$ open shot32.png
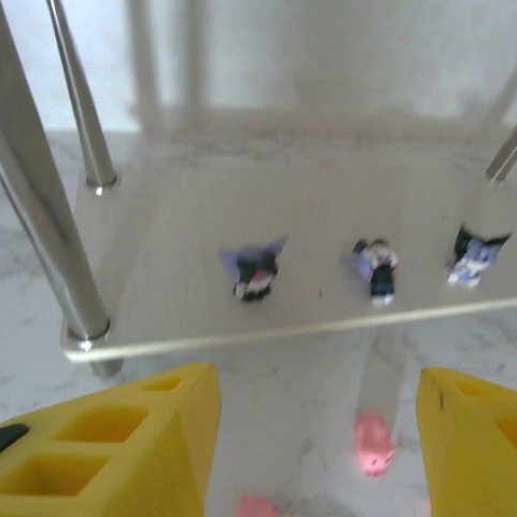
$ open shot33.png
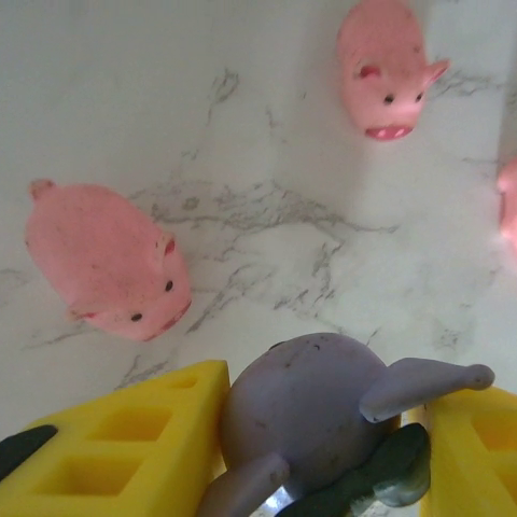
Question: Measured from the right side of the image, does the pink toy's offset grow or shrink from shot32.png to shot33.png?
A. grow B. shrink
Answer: A

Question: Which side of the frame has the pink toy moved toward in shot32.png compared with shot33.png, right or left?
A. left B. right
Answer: B

